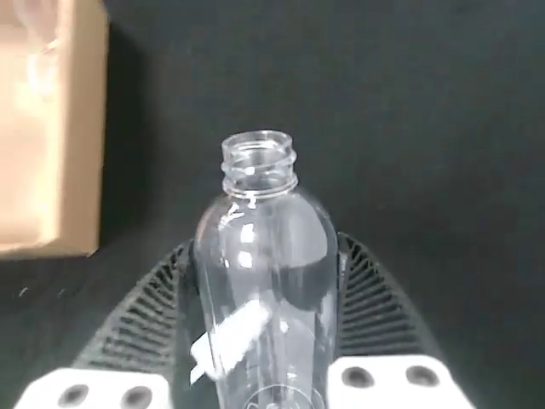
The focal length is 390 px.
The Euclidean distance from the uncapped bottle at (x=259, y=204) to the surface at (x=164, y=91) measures 0.16 m.
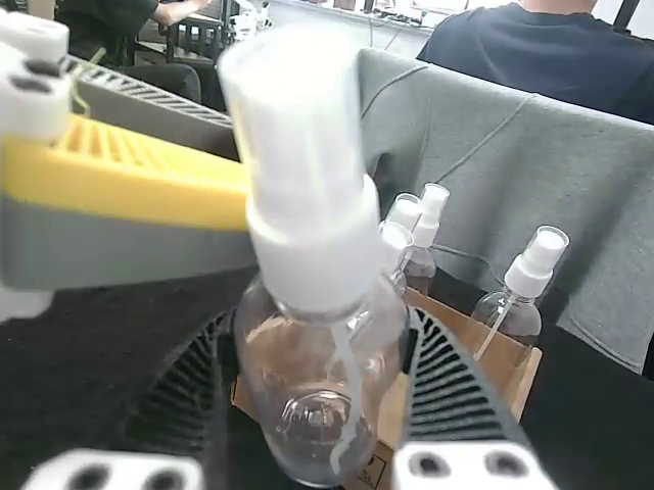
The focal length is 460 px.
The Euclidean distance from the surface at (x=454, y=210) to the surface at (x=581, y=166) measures 0.16 m.
